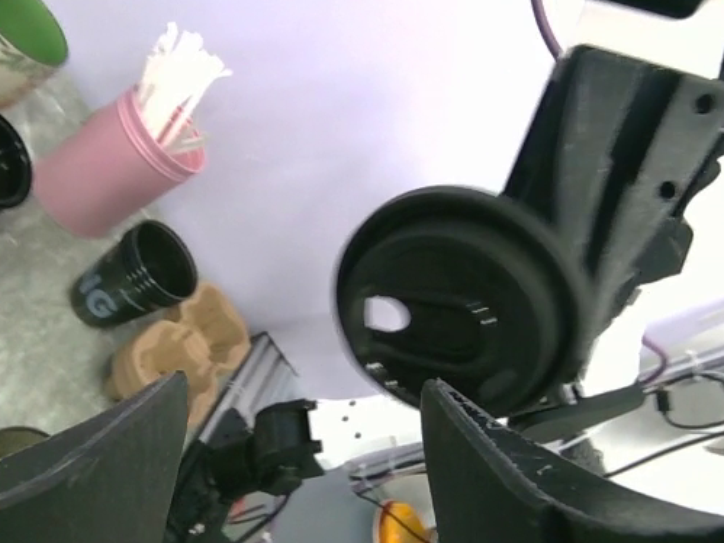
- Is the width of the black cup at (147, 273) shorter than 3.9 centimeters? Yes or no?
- no
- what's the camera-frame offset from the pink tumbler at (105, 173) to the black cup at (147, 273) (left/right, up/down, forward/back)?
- right 5.9 centimeters, down 10.7 centimeters, back 4.8 centimeters
